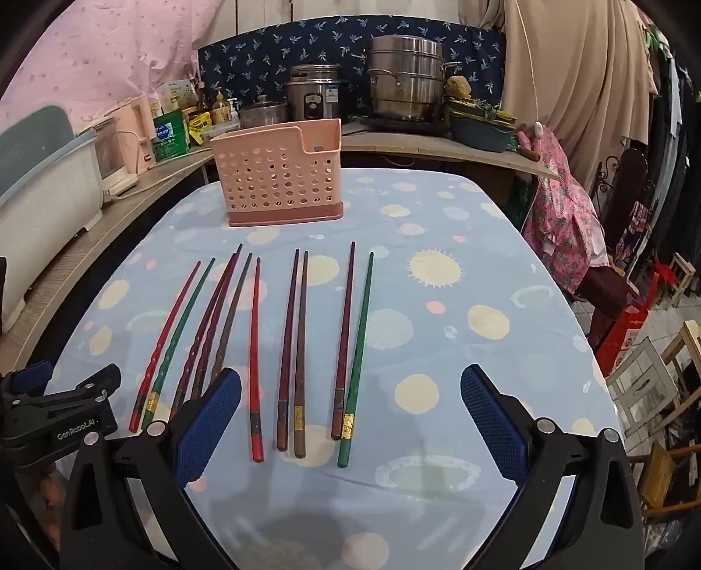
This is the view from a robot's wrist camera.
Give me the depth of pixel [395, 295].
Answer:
About 258 millimeters
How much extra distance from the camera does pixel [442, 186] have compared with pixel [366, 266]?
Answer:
About 131 millimeters
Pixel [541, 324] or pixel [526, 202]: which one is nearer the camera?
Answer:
Pixel [541, 324]
